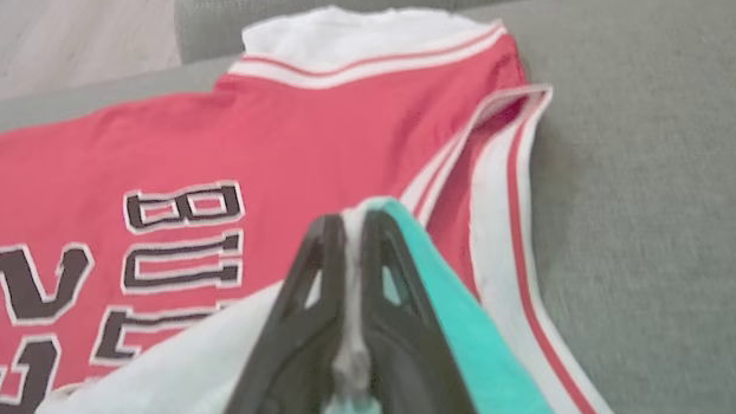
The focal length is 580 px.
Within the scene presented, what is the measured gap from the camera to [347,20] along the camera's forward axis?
34.3 cm

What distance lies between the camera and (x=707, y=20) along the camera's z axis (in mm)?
276

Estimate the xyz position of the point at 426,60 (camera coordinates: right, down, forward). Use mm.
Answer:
(29, -74, 294)

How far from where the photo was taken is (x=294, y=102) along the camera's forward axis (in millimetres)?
302

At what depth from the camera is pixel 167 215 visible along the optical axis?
0.898 feet

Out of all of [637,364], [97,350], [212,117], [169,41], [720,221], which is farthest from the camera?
[169,41]

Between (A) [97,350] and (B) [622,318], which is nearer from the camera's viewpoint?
(B) [622,318]

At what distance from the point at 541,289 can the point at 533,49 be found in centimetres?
13.6

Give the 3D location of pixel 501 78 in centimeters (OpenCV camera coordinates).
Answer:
(6.1, -5.9, 26.7)

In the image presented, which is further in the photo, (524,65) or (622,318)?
(524,65)

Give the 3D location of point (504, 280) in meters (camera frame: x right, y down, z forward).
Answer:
(0.047, 0.026, 0.205)

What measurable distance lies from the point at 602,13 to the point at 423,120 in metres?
0.12

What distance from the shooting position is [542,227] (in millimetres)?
222

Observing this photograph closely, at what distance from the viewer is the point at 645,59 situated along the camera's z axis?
26.6cm

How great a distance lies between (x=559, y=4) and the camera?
32.0 cm

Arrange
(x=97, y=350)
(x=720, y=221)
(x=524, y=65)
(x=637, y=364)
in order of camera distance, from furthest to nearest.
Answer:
(x=524, y=65), (x=97, y=350), (x=720, y=221), (x=637, y=364)

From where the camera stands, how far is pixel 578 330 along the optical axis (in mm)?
197

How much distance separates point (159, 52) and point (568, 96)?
968mm

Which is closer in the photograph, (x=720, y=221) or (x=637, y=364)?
(x=637, y=364)

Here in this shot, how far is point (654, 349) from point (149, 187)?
0.763 ft

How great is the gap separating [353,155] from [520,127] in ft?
0.25

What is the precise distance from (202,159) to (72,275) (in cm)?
8.2

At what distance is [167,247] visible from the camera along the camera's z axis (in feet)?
0.86
